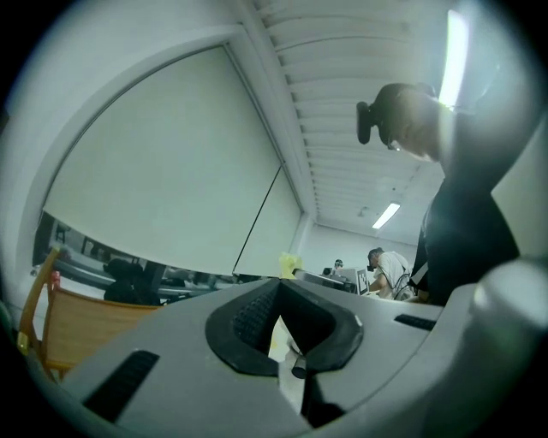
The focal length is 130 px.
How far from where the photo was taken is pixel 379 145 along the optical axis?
53.36 inches

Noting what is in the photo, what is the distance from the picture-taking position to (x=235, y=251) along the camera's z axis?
56.23 inches

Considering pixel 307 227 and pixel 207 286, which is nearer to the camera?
pixel 207 286

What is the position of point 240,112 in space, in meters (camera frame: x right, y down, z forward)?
(-0.364, -1.051, 1.069)

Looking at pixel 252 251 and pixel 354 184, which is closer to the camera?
pixel 252 251

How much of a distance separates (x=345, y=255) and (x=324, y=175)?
7.568 feet

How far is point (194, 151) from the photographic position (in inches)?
32.40

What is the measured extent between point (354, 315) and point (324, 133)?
2.104 meters

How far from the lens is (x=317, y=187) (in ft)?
9.090

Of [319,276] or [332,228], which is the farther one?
[332,228]

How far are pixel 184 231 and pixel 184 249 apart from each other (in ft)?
0.489

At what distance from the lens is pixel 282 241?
2.591m

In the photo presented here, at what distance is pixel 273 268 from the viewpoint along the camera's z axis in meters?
2.447

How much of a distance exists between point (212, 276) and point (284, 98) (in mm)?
2530

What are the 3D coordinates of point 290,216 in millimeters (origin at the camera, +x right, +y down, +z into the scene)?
(307, -14, 2759)

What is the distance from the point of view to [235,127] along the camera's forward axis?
3.567ft

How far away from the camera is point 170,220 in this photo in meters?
0.770
